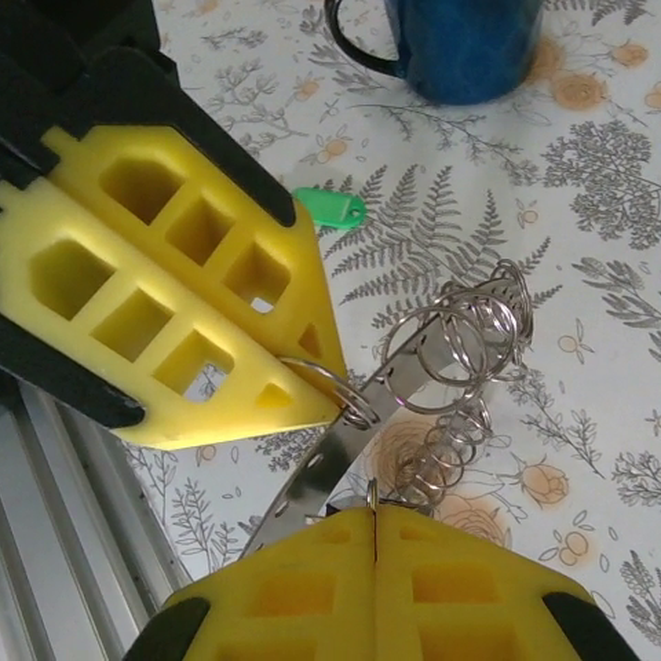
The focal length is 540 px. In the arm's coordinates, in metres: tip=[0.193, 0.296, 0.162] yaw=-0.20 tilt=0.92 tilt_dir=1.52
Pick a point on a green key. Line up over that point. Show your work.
Green key: at (333, 210)
Spot straight below the gripper: (441, 570)
Error right in the image: about -0.045 m
Error up in the image: about 0.188 m
Image right, in the arm's axes = (cos(yaw), sin(yaw)) = (cos(-0.20), sin(-0.20)) = (0.980, -0.199)
Image up, in the arm's axes = (-sin(yaw), cos(yaw)) = (0.199, 0.980)
Move = error right * image right + error up * image up = -0.045 * (0.980, -0.199) + 0.188 * (0.199, 0.980) = (-0.007, 0.193) m
New position = tip + move = (0.193, 0.296) + (-0.007, 0.193) = (0.186, 0.489) m
Length of the move = sqrt((-0.007)^2 + 0.193^2) = 0.193 m
Already lined up (within 0.02 m)? 0.193 >= 0.02, so no
